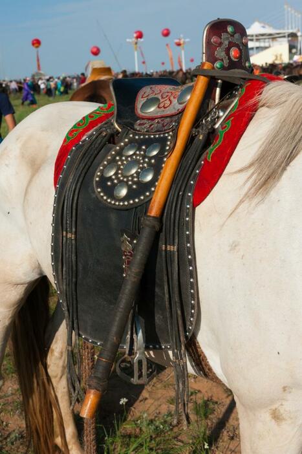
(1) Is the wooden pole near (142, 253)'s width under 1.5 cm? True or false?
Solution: False.
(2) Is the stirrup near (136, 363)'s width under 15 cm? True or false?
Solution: True.
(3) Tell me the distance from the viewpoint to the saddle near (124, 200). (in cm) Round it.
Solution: Around 195 cm.
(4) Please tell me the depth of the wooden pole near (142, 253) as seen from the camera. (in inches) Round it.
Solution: Around 72 in.
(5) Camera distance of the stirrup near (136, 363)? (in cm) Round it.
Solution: Around 200 cm.
